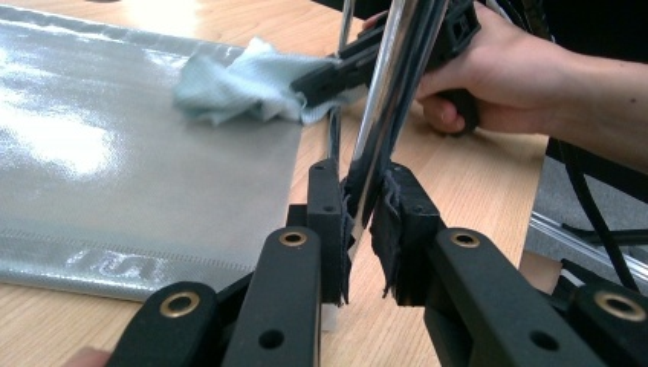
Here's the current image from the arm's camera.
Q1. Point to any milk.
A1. Milk not found.

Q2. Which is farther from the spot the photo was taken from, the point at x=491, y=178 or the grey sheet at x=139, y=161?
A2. The point at x=491, y=178.

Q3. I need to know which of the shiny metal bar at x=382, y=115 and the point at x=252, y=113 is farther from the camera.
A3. The point at x=252, y=113.

